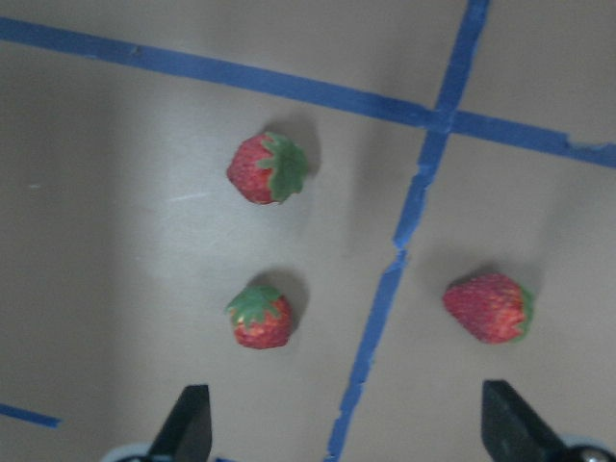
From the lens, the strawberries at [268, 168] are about 179 millimetres away.
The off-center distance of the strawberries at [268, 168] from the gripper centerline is 29 millimetres left.
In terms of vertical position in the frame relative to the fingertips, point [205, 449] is further down.
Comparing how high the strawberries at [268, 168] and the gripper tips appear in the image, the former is higher.
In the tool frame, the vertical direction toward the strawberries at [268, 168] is up.
